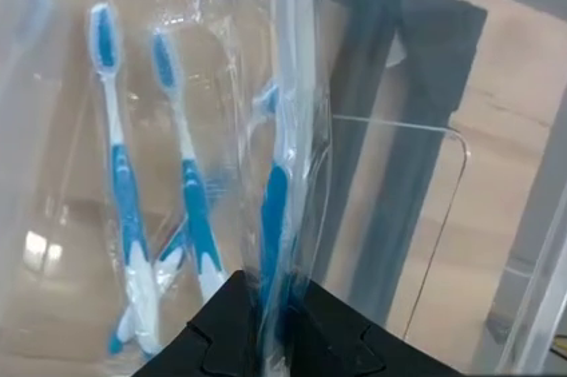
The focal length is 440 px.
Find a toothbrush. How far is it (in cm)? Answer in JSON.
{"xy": [139, 324], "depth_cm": 23.2}
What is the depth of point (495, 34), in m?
0.29
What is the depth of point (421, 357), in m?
0.07
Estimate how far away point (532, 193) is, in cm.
32.5
